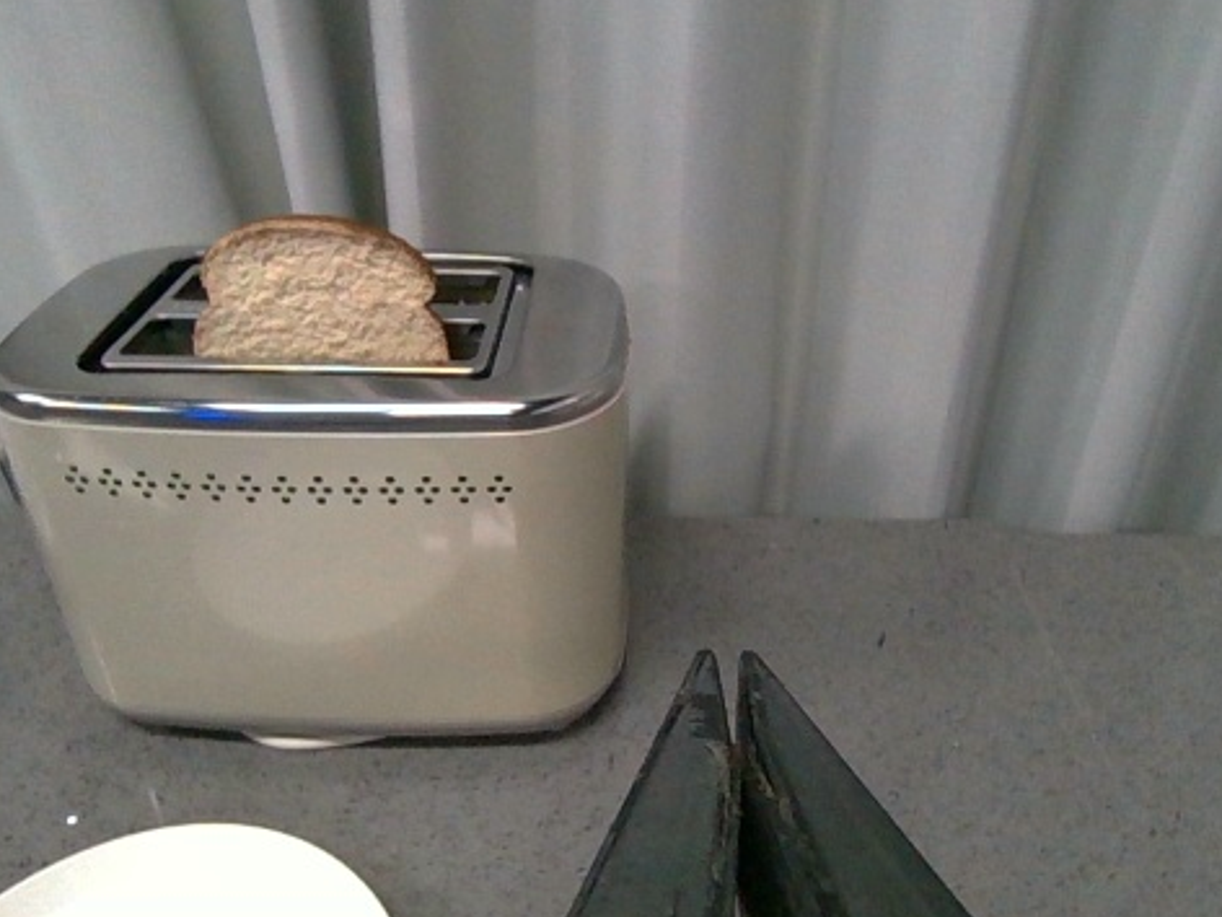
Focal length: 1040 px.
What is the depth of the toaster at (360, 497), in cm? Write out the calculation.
Actual size: about 23.7 cm
Edges: (18, 495), (624, 500)
Size in pixels = sqrt((624 - 18)^2 + (500 - 495)^2) = 606 px
Depth = focal length * actual size / size in pixels = 1040 * 23.7 / 606 = 40.7 cm
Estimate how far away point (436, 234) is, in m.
0.560
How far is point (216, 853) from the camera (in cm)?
40.2
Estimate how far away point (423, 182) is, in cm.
54.1
